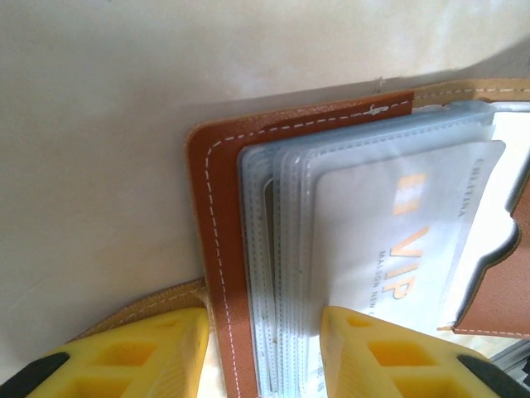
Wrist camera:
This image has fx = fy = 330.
(1) In the gripper frame, how far must I translate up or down so I'm aligned with the pale credit card near (x=397, y=249)?
a: 24 mm up
b: 24 mm down
Solution: a
(2) What's the z-distance of the pale credit card near (x=397, y=249) from the camera?
a: 30 mm
b: 84 mm
c: 50 mm
Solution: b
(3) I need to line up with the pale credit card near (x=397, y=249). How far sideways?
a: 35 mm right
b: 35 mm left
Solution: a
